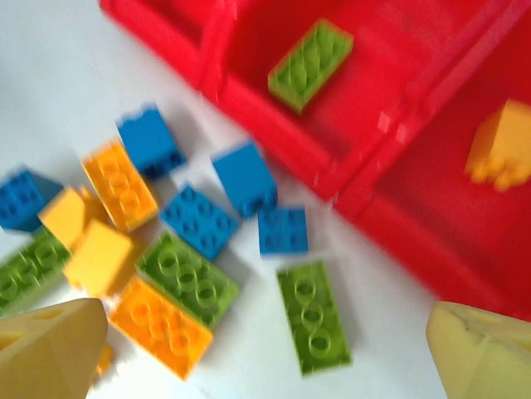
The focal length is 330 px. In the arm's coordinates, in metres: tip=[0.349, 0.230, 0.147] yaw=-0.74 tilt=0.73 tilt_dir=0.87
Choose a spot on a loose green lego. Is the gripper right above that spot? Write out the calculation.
Loose green lego: at (314, 317)
Where the gripper would land: (274, 300)
Error right in the picture ≈ 0.025 m
Error up in the picture ≈ -0.010 m
Picture right, in the arm's axes = (cos(yaw), sin(yaw)) = (cos(-0.74), sin(-0.74)) = (0.738, -0.674)
Picture up, in the arm's axes = (-sin(yaw), cos(yaw)) = (0.674, 0.738)
Move = error right × picture right + error up × picture up = 0.025 × (0.738, -0.674) + (-0.010) × (0.674, 0.738) = (0.012, -0.024) m
Goal = tip + move = (0.349, 0.230) + (0.012, -0.024) = (0.361, 0.206) m
Distance to move = √(0.012² + (-0.024)²) = 0.027 m
Lined up (within 0.02 m)? 0.027 ≥ 0.02, so no
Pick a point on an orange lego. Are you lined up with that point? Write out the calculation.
Orange lego: at (498, 153)
Where the gripper would land: (274, 300)
Error right in the picture ≈ 0.143 m
Error up in the picture ≈ 0.091 m
Picture right, in the arm's axes = (cos(yaw), sin(yaw)) = (cos(-0.74), sin(-0.74)) = (0.738, -0.674)
Picture up, in the arm's axes = (-sin(yaw), cos(yaw)) = (0.674, 0.738)
Move = error right × picture right + error up × picture up = 0.143 × (0.738, -0.674) + 0.091 × (0.674, 0.738) = (0.167, -0.029) m
Goal = tip + move = (0.349, 0.230) + (0.167, -0.029) = (0.516, 0.201) m
Distance to move = √(0.167² + (-0.029)²) = 0.169 m
Lined up (within 0.02 m)? 0.169 ≥ 0.02, so no
